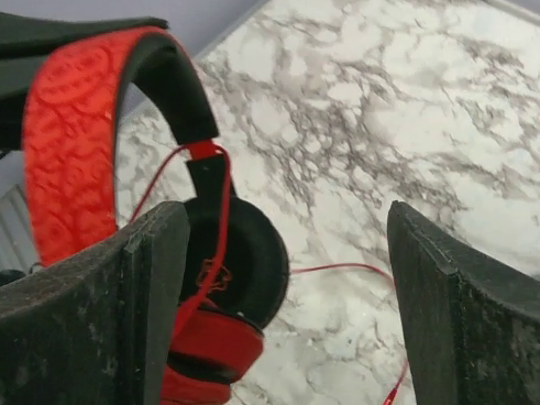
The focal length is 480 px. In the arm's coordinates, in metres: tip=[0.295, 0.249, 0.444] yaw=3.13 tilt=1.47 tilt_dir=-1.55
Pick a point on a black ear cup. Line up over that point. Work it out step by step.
Black ear cup: pixel (250, 286)
Spot straight below the gripper: (408, 391)
Offset right in the image: about -0.056 m
Offset up in the image: about 0.017 m
Image right, in the arm's axes = (cos(yaw), sin(yaw)) = (cos(3.13), sin(3.13)) = (-1.000, 0.012)
Image up, in the arm's axes = (-sin(yaw), cos(yaw)) = (-0.012, -1.000)
Move = offset right * image right + offset up * image up = -0.056 * (-1.000, 0.012) + 0.017 * (-0.012, -1.000) = (0.056, -0.018) m
New position = tip + move = (0.295, 0.249) + (0.056, -0.018) = (0.351, 0.231) m
Length of the move = sqrt(0.056^2 + (-0.018)^2) = 0.059 m
Lined up to begin with (within 0.02 m)? 0.059 >= 0.02, so no
